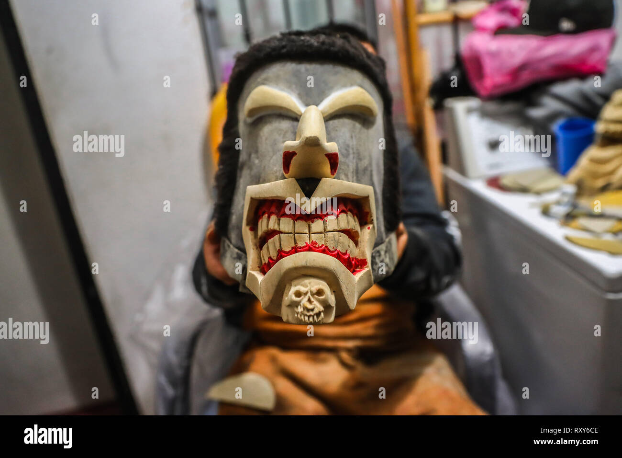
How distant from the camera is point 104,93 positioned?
36.8 inches

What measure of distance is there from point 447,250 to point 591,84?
0.66 metres

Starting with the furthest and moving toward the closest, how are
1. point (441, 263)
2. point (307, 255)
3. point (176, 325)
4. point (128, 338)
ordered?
1. point (128, 338)
2. point (176, 325)
3. point (441, 263)
4. point (307, 255)

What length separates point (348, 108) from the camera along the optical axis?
1.54ft

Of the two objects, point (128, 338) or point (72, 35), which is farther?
point (128, 338)

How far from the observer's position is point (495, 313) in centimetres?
106

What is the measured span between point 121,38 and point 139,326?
638mm

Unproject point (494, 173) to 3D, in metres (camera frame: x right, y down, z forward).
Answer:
(0.48, -0.15, 1.12)

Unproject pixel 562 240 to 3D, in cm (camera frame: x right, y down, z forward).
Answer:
(44, 2, 75)

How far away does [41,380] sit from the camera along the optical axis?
2.94ft

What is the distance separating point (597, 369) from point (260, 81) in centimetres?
70

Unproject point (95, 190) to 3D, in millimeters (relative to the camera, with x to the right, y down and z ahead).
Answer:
(-506, -90, 1000)

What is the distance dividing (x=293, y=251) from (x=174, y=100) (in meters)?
0.71

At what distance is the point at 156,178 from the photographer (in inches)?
40.5

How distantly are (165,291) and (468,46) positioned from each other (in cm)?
103

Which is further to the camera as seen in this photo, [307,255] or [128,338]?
[128,338]

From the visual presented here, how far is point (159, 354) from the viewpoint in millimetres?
979

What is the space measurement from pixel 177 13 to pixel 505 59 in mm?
820

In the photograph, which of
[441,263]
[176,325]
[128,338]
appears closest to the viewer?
[441,263]

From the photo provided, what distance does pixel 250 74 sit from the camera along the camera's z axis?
501 millimetres

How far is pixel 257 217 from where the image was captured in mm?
457

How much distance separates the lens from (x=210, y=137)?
3.29 feet

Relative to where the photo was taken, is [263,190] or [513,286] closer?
[263,190]
